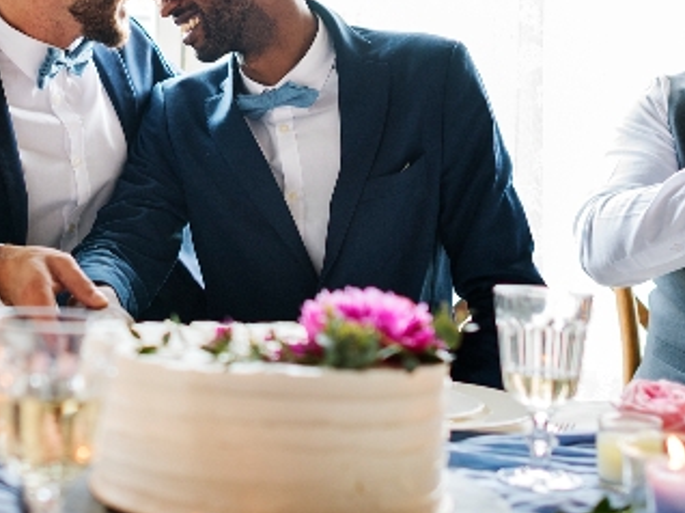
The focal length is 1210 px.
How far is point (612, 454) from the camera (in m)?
1.38
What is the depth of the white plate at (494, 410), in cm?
172.9
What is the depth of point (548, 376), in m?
1.44
